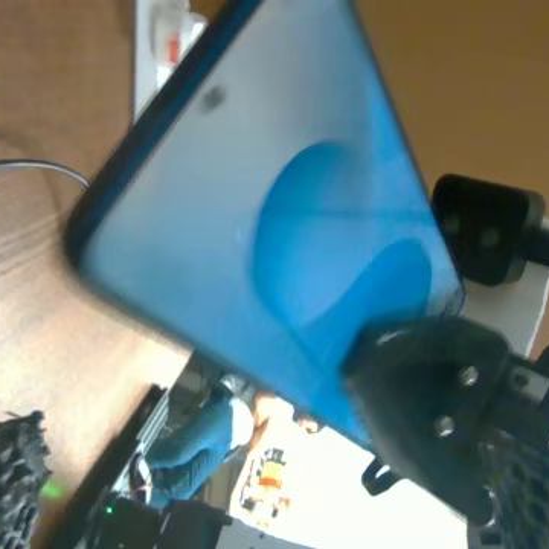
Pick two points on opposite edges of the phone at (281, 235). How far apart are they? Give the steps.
Actual size ~ 7.3 cm
Opposite edges: (204, 354), (382, 82)
Size in pixels = sqrt((382 - 204)**2 + (354 - 82)**2) = 325 px
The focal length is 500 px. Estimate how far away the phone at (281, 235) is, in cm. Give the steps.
Distance from the camera = focal length * actual size / size in pixels = 500 * 7.3 / 325 = 11.2 cm
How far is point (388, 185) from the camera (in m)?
0.129
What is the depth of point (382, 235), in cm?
13.5
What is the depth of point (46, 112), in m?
0.344
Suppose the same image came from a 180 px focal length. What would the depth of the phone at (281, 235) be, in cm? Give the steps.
Distance from the camera = focal length * actual size / size in pixels = 180 * 7.3 / 325 = 4.0 cm
